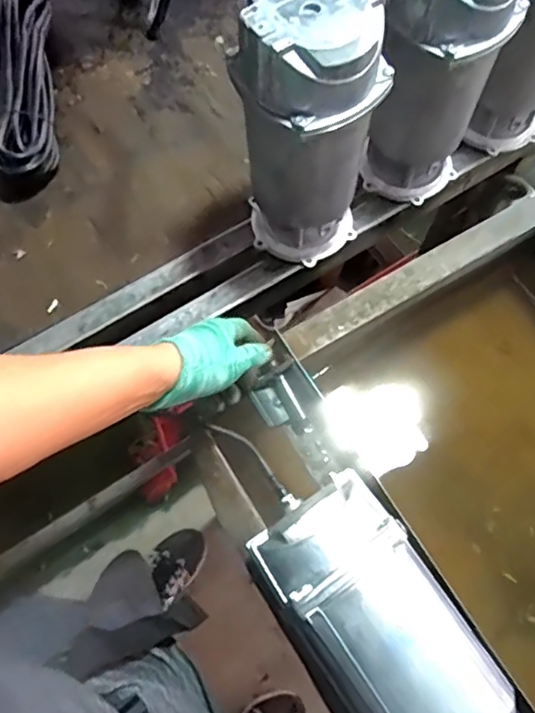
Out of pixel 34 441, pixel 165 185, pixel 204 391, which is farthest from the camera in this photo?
pixel 165 185

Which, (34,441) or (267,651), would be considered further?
(267,651)

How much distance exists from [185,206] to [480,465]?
552 mm

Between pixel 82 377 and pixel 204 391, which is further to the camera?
pixel 204 391

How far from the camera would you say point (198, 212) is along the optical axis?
740mm

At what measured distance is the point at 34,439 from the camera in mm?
410

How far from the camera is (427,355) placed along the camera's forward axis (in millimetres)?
848

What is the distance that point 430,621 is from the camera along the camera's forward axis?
0.457 meters

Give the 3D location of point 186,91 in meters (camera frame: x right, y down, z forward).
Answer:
(-0.115, -0.383, 0.824)

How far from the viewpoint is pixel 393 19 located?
0.529 meters

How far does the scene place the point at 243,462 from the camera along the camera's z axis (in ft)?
2.748

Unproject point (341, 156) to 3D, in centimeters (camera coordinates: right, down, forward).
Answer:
(7.2, -19.4, 54.4)

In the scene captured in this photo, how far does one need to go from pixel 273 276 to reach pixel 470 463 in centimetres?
40.0

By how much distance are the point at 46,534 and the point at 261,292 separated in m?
0.833

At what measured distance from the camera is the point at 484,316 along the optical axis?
836 mm

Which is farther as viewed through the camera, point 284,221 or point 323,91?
point 284,221

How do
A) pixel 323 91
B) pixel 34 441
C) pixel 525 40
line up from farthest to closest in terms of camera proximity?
pixel 525 40 → pixel 323 91 → pixel 34 441

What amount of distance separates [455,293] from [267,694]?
97.6 cm

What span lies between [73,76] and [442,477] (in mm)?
784

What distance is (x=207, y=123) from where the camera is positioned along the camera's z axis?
79.3cm

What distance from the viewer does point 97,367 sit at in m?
0.446

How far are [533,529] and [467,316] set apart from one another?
1.059 ft

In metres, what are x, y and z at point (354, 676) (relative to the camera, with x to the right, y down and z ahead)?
(0.069, 0.253, 0.447)
